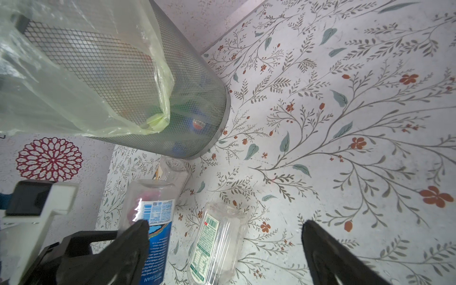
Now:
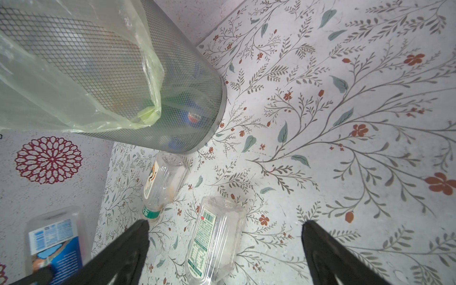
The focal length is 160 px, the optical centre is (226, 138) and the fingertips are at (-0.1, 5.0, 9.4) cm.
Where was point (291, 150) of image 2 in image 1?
[293, 159]
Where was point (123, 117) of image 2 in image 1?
[134, 123]
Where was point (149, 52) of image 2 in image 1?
[161, 63]
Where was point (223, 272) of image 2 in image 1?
[224, 278]
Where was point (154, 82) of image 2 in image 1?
[165, 91]
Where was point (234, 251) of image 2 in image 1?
[235, 257]
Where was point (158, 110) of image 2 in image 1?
[166, 117]
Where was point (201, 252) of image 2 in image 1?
[203, 257]
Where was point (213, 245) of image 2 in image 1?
[216, 251]
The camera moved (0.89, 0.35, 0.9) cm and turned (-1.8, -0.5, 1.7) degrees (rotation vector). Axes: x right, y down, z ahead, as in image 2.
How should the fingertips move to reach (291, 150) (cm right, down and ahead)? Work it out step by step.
In image 1: (293, 159)
Lens distortion: small
Without the rotation = (293, 159) rotated by (1.8, 0.5, -1.7) degrees = (295, 152)
Disparity in x = 295 − 291 = 4 px, too small to triangulate
Depth ≈ 23.4 cm
Right of the camera ≈ 9.6 cm
Down from the camera ≈ 1.6 cm
From the fingertips = (right, down, depth) − fingertips = (9.6, 1.6, 23.4) − (-0.1, 5.0, 9.4) = (9.7, -3.4, 14.0) cm
Between the fingers? no
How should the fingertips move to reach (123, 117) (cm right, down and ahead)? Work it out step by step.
In image 1: (134, 123)
Lens distortion: small
Without the rotation = (134, 123) rotated by (1.8, 0.5, -1.7) degrees = (135, 121)
Disparity in x = 135 − 123 = 12 px
Pixels from centre = 135 − 226 = -91 px
Depth = (focal length × move right − pixels from centre × move ahead) ÷ disparity = (160 × 0.89 − (-91) × 0.9) ÷ 12 = (142.4 − (-81.9)) ÷ 12 = 224.3 ÷ 12 = 18.7 cm
Right of the camera ≈ -12.1 cm
Down from the camera ≈ -2.3 cm
From the fingertips = (right, down, depth) − fingertips = (-12.1, -2.3, 18.7) − (-0.1, 5.0, 9.4) = (-12.0, -7.3, 9.3) cm
Between the fingers? no
